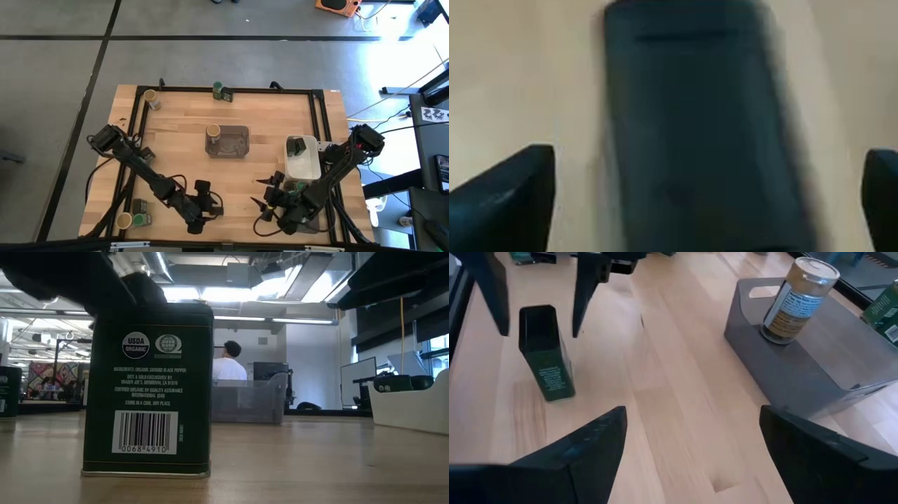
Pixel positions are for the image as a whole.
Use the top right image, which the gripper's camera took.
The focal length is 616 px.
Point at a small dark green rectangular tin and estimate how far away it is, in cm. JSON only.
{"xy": [706, 194], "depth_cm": 9.5}
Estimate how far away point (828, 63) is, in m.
0.21
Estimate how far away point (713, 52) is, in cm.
10.7
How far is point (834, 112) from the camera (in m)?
0.20
